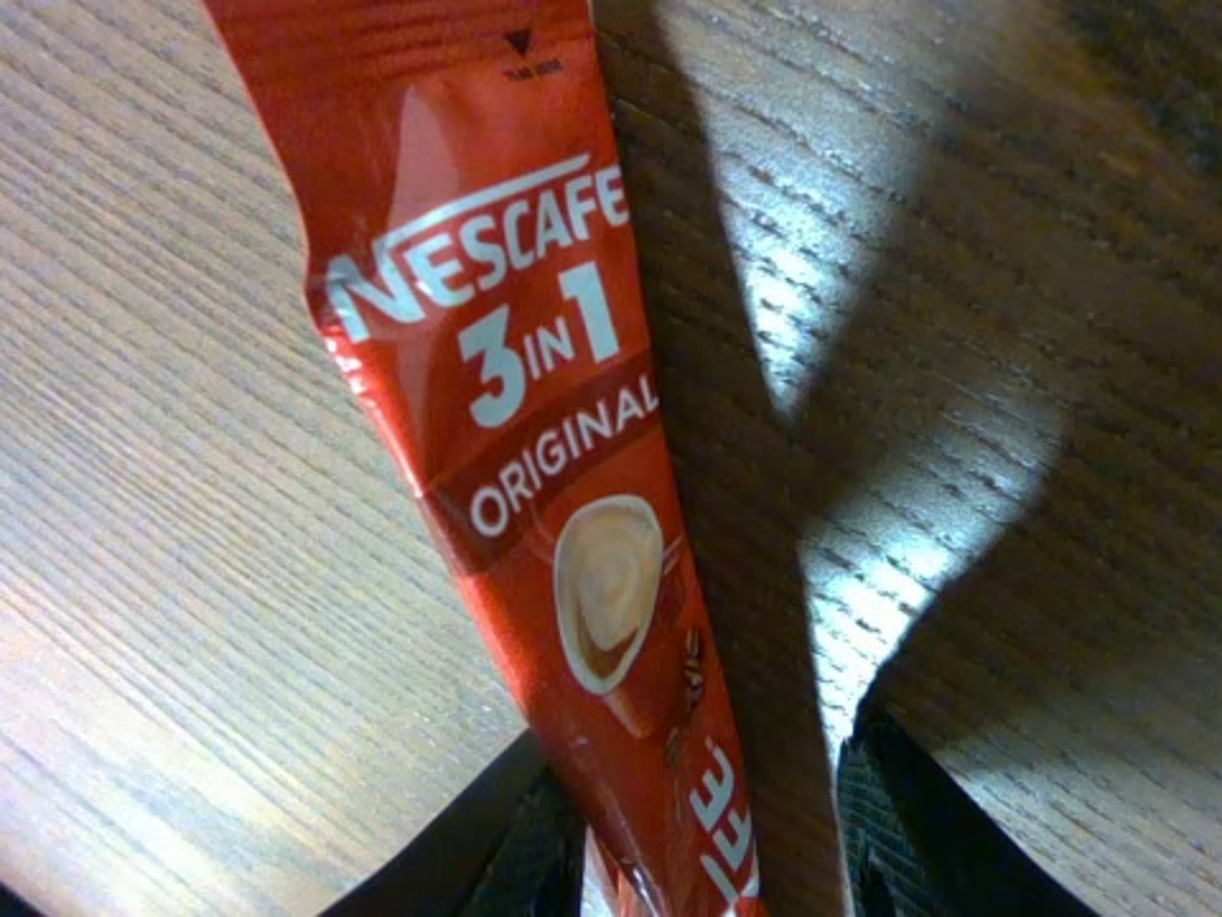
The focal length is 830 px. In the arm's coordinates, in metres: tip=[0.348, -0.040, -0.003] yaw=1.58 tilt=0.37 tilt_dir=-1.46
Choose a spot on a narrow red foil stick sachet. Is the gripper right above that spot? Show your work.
Narrow red foil stick sachet: pixel (428, 98)
Where the gripper would land: (700, 752)
Error right in the image ≈ -0.020 m
Error up in the image ≈ 0.069 m
Image right, in the arm's axes = (cos(yaw), sin(yaw)) = (cos(1.58), sin(1.58)) = (-0.009, 1.000)
Image up, in the arm's axes = (-sin(yaw), cos(yaw)) = (-1.000, -0.009)
Move = error right × image right + error up × image up = -0.020 × (-0.009, 1.000) + 0.069 × (-1.000, -0.009) = (-0.069, -0.021) m
Target = tip + move = (0.348, -0.040) + (-0.069, -0.021) = (0.279, -0.061) m
Distance to move = √((-0.069)² + (-0.021)²) = 0.072 m
Lined up (within 0.02 m)? 0.072 ≥ 0.02, so no
